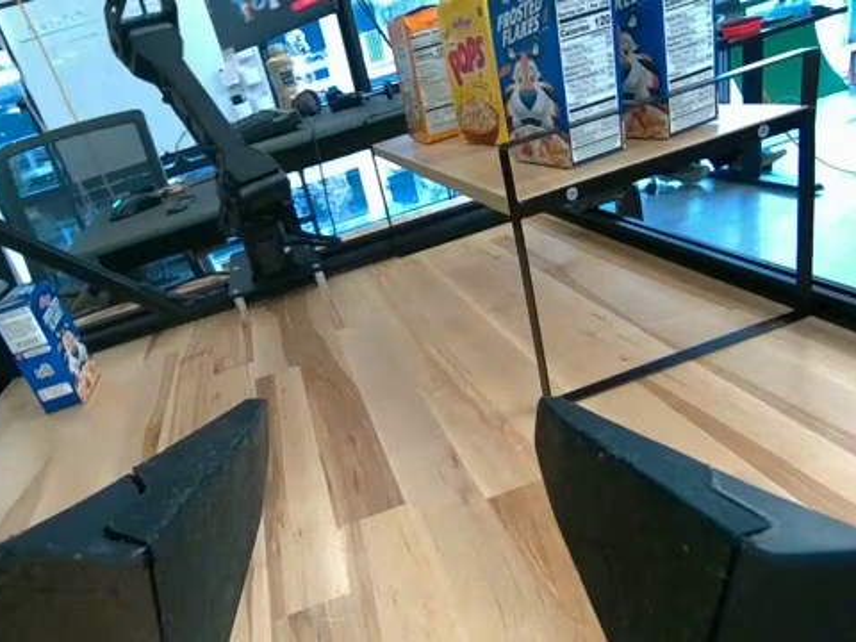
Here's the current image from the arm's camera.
If I nudge the gripper to the left, will it move toward the black frame bar at (798,122)?
no
In this photo, is the blue cereal box at (667,61) on the right or the left side of the gripper?
right
Should the gripper go up or down in the frame to approach the black frame bar at (798,122)?
up
Which vertical direction, in this photo, should the gripper move to put distance between itself and the blue cereal box at (667,61)?
down
Does the gripper overshoot the black frame bar at (798,122) with its fingertips when it advances 0.7 metres in its pointing direction?
yes
